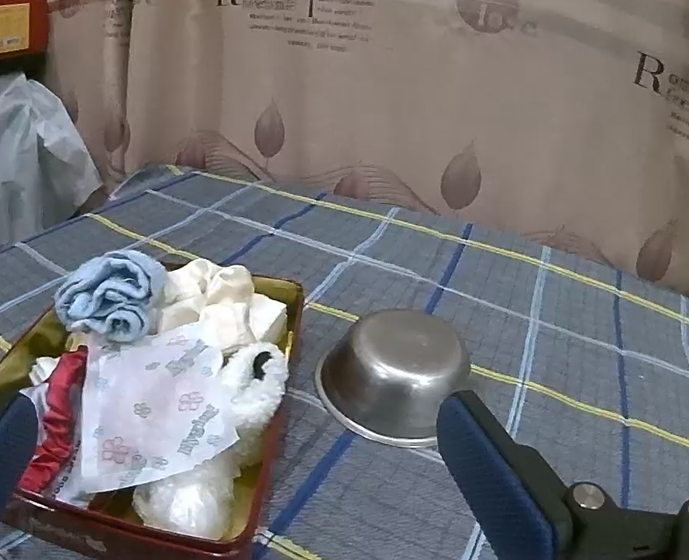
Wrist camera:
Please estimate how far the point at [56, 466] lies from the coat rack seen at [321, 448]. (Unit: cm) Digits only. no coat rack in view
